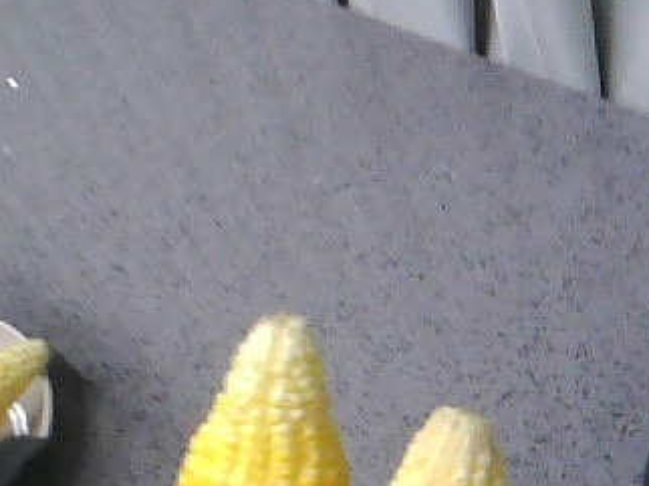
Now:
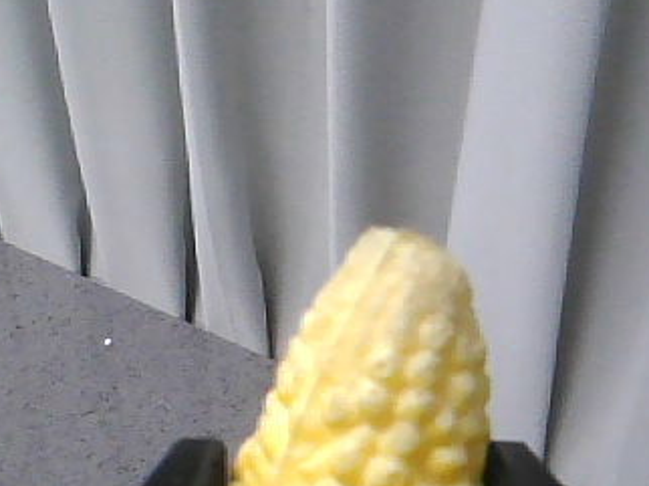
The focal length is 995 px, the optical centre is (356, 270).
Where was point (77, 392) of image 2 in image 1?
[330, 158]
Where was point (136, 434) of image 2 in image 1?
[407, 215]
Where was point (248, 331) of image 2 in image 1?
[569, 58]
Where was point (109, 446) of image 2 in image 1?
[372, 232]
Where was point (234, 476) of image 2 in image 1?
moved
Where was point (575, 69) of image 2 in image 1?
out of view
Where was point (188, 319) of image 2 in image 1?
[481, 51]
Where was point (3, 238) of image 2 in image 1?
out of view
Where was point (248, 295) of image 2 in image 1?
out of view
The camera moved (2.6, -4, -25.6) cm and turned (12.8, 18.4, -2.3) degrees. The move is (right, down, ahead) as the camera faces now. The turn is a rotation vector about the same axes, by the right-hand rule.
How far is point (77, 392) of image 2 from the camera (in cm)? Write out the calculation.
Same point in image 1: (330, 158)
Lens distortion: small
Corrected for the turn = (330, 158) rotated by (-12.8, -18.4, 2.3) degrees = (-5, 375)
Shift in x = -5 - 77 = -82 px
Pixels from centre = -5 - 356 = -361 px
Depth = (focal length * move right - pixels from centre * move ahead) / shift = (995 * 2.6 - (-361) * (-25.6)) / (-82) = (2587 - 9241.6) / (-82) = -6654.6 / (-82) = 81.2 cm
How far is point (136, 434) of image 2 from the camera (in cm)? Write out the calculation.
Same point in image 1: (407, 215)
Lens distortion: small
Corrected for the turn = (407, 215) rotated by (-12.8, -18.4, 2.3) degrees = (76, 438)
Shift in x = 76 - 136 = -60 px
Pixels from centre = 76 - 356 = -280 px
Depth = (focal length * move right - pixels from centre * move ahead) / shift = (995 * 2.6 - (-280) * (-25.6)) / (-60) = (2587 - 7168) / (-60) = -4581 / (-60) = 76.3 cm
